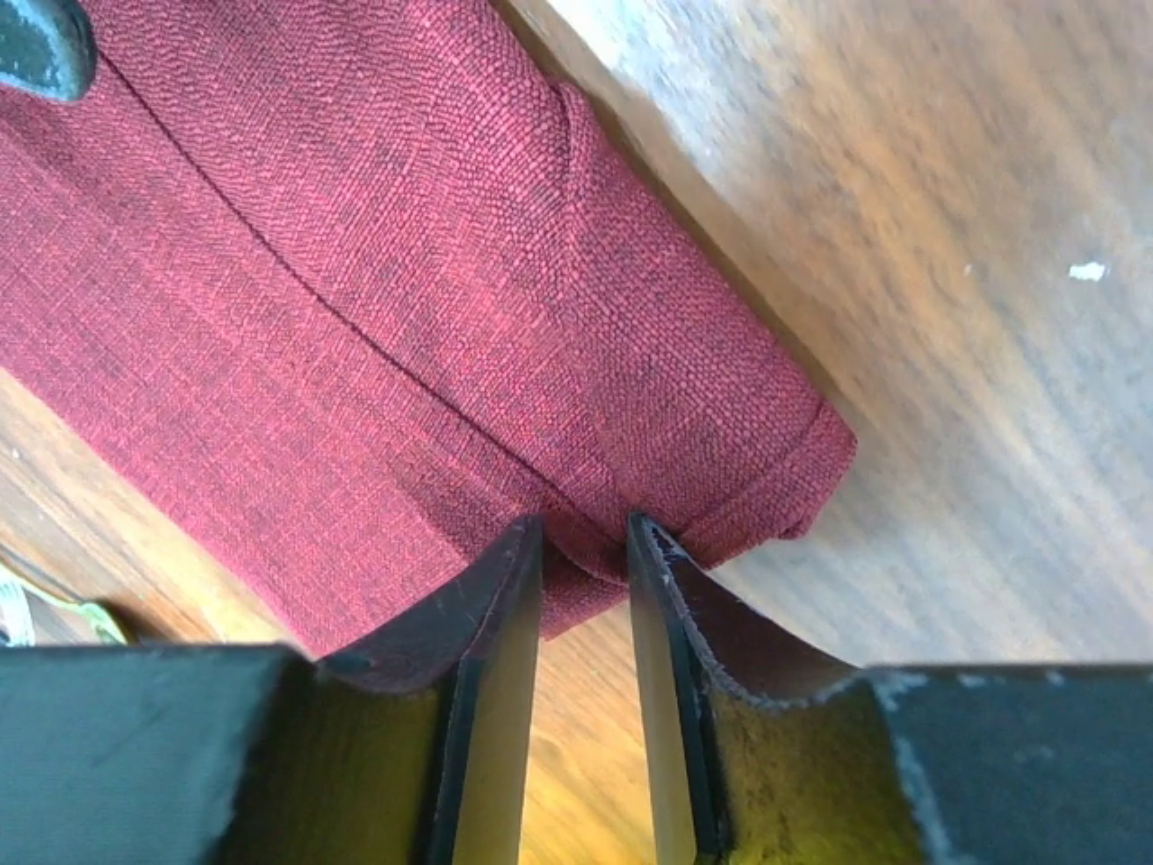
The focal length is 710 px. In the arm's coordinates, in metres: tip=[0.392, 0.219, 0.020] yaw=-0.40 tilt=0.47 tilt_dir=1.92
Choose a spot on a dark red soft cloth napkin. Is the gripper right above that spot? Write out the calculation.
Dark red soft cloth napkin: at (343, 278)
Where the gripper would land: (584, 528)
Offset right in the image: about -0.053 m
Offset up in the image: about 0.047 m
Image right, in the arm's axes = (cos(yaw), sin(yaw)) = (cos(-0.40), sin(-0.40)) = (0.921, -0.389)
Image up, in the arm's axes = (-sin(yaw), cos(yaw)) = (0.389, 0.921)
Move = offset right * image right + offset up * image up = -0.053 * (0.921, -0.389) + 0.047 * (0.389, 0.921) = (-0.031, 0.064) m
Target = tip + move = (0.392, 0.219) + (-0.031, 0.064) = (0.361, 0.283) m
Length of the move = sqrt((-0.031)^2 + 0.064^2) = 0.071 m
Lined up (within 0.02 m)? 0.071 >= 0.02, so no
